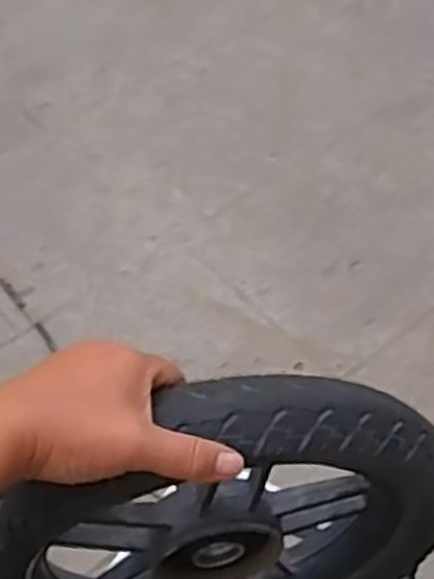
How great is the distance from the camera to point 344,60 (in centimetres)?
176.4

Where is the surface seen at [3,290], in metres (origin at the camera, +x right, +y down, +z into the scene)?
(-0.334, 0.004, 1.426)

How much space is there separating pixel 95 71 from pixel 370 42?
554 mm

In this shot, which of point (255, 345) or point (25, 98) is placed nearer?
point (255, 345)

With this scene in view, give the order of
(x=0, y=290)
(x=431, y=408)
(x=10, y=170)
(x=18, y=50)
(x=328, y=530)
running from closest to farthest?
(x=328, y=530), (x=431, y=408), (x=0, y=290), (x=10, y=170), (x=18, y=50)

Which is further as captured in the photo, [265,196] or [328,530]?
[265,196]

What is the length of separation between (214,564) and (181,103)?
1.231 m

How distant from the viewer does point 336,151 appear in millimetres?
1577

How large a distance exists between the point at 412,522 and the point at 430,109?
3.813 feet

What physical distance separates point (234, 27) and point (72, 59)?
34.3cm

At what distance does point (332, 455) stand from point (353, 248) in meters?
0.964

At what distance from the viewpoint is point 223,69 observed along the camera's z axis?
1.791 meters

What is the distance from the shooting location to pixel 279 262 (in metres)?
1.392

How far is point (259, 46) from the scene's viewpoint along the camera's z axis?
1.838m

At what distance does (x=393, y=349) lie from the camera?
1.279 metres

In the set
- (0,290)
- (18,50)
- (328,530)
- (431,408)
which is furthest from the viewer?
(18,50)

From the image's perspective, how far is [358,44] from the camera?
5.925 feet

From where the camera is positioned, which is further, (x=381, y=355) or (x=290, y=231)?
(x=290, y=231)

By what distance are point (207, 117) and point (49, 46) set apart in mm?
408

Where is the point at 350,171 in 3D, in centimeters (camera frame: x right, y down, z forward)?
(23.7, -20.7, 154.0)

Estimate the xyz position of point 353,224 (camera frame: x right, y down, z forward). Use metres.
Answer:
(0.229, -0.108, 1.457)

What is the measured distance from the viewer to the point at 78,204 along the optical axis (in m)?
1.557

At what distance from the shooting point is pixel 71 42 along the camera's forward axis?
6.130 ft
